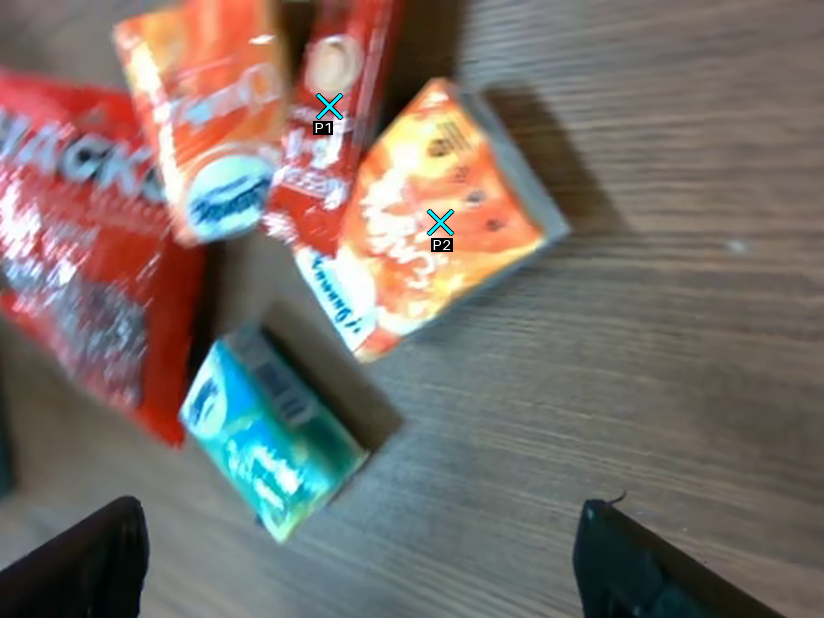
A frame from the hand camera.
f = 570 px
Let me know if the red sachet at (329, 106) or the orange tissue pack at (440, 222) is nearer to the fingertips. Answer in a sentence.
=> Weighing the red sachet at (329, 106) against the orange tissue pack at (440, 222), the one closer to the hand is the orange tissue pack.
